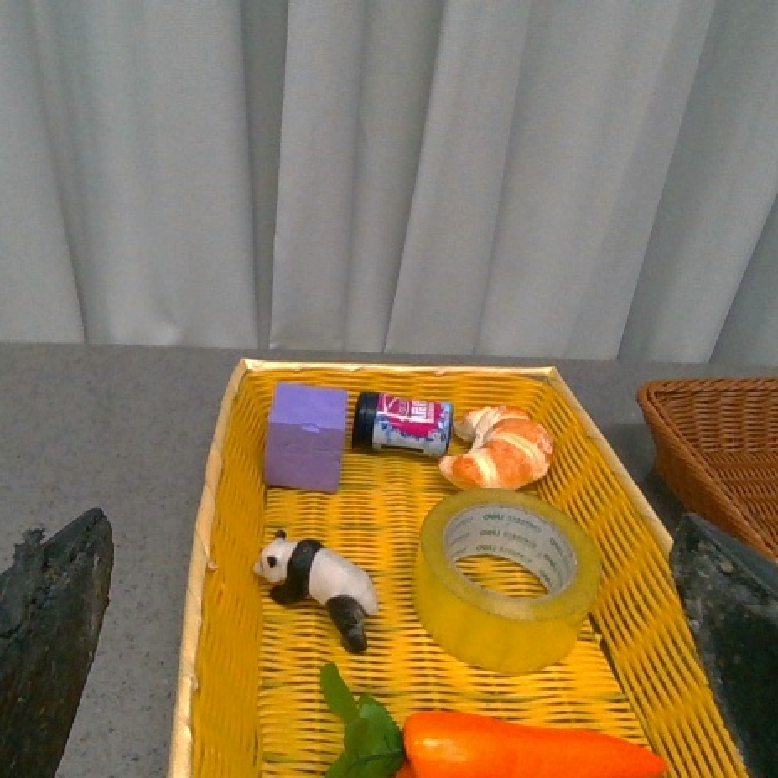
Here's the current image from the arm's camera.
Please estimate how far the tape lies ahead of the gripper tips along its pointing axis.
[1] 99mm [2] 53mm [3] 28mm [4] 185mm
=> 4
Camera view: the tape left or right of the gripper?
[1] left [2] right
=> 2
